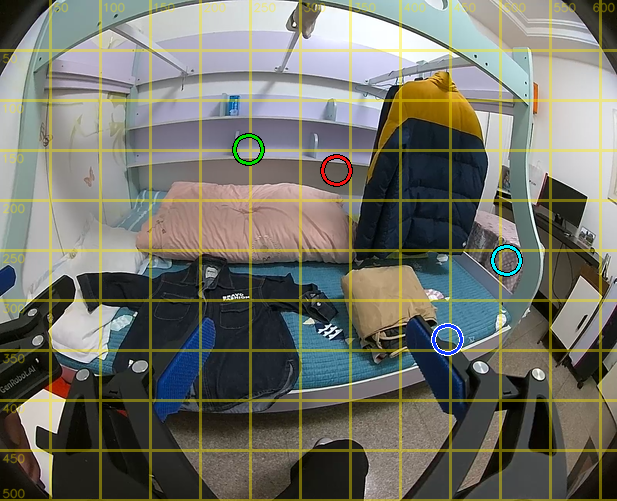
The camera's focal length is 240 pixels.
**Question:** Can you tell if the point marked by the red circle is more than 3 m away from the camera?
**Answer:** No

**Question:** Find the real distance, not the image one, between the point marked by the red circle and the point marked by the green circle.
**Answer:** 0.55 m

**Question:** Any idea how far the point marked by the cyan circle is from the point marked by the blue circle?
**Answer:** 0.58 m

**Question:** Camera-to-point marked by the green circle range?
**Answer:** 1.27 m

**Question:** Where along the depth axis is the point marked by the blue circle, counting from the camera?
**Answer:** 0.67 m

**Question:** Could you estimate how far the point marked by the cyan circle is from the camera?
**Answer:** 0.86 m

